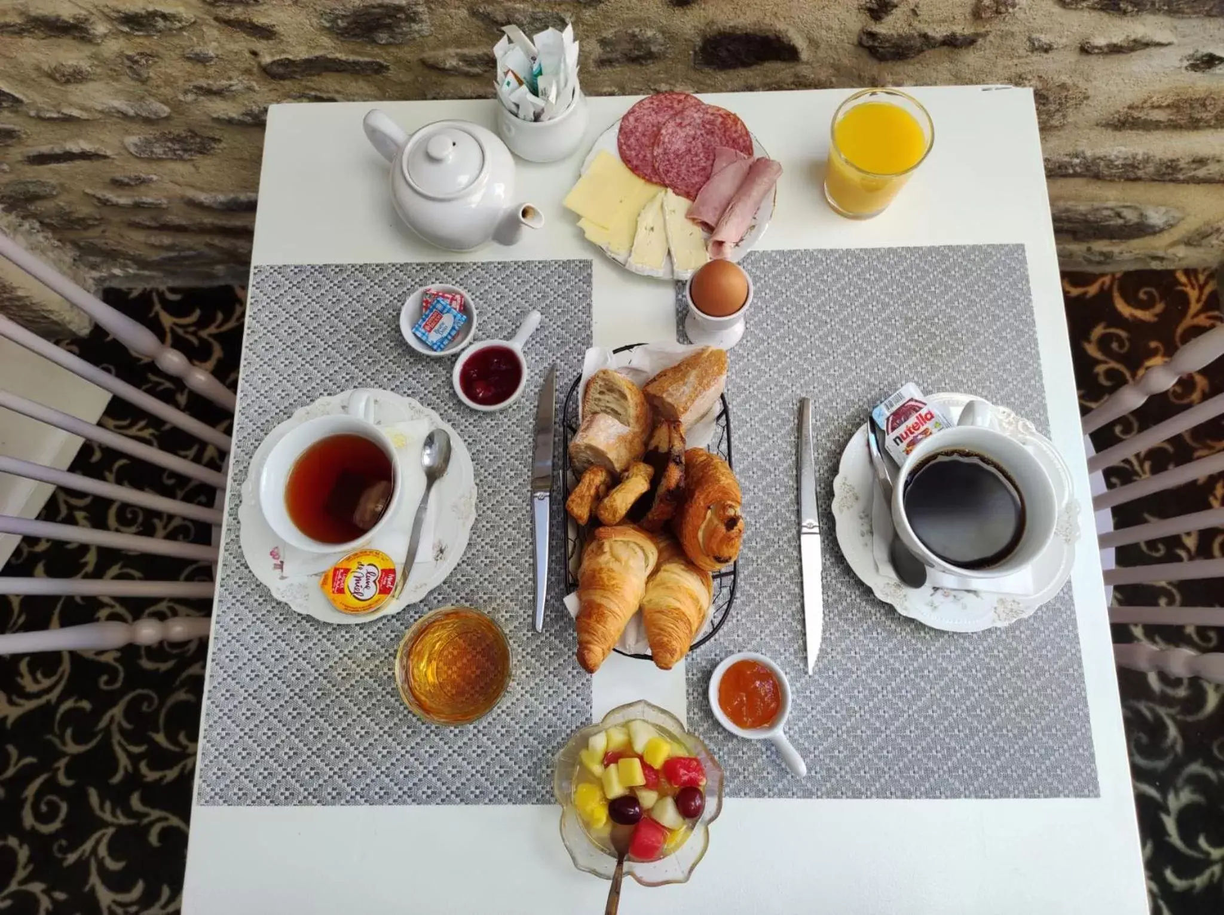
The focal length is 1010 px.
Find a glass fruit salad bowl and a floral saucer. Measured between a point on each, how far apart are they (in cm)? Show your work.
Glass fruit salad bowl: at (638, 794), depth ≈ 70.2 cm
Floral saucer: at (938, 597), depth ≈ 78.0 cm
Gap across the image ≈ 26.7 cm
Depth gap = 78.0 - 70.2 = 7.8 cm
Total distance = sqrt(gap across the image^2 + depth gap^2) = sqrt(26.7^2 + 7.8^2) = 27.8 cm
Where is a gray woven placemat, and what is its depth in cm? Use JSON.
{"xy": [874, 651], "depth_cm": 78.6}
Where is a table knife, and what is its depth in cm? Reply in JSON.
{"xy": [810, 537], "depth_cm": 79.9}
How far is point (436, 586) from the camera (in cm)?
79.9
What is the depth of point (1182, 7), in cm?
93.6
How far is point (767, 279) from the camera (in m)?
0.875
